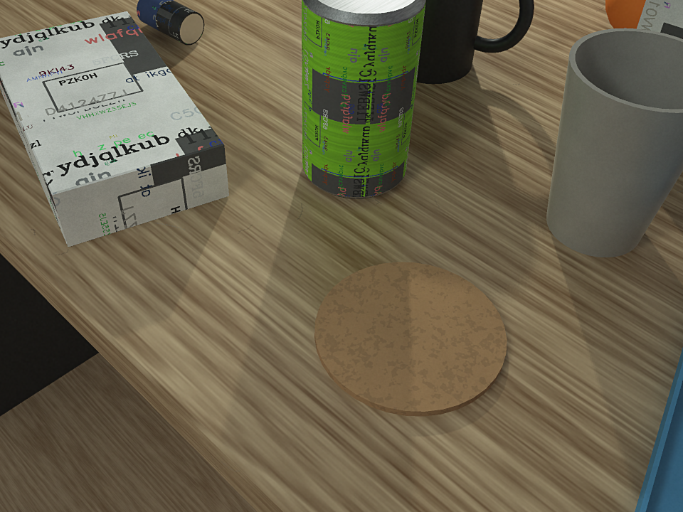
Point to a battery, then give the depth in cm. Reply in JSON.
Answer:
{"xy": [172, 19], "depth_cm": 57.6}

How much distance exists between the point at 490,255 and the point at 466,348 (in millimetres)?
74

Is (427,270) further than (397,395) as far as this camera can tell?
Yes

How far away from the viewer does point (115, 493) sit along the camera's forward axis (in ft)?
3.441

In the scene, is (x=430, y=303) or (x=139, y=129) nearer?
(x=430, y=303)

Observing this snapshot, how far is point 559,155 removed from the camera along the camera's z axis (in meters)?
0.418

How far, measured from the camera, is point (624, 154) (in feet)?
1.245

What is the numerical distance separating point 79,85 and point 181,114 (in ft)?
0.240

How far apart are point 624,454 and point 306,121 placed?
24.5 centimetres

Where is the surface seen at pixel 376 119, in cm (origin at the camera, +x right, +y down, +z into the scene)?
(2.0, -7.6, 42.4)

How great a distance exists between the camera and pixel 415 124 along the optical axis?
527 millimetres

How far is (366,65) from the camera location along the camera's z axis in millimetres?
399

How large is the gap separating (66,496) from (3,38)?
72.7cm

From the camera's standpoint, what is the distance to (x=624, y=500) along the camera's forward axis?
0.332 m

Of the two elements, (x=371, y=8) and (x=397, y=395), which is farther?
(x=371, y=8)

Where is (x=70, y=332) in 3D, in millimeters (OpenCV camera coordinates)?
(-406, 115, 1145)

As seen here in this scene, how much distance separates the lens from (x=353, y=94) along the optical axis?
1.352 ft

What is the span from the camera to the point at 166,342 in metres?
0.386

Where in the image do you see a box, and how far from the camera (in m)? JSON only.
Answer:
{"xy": [108, 126], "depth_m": 0.446}
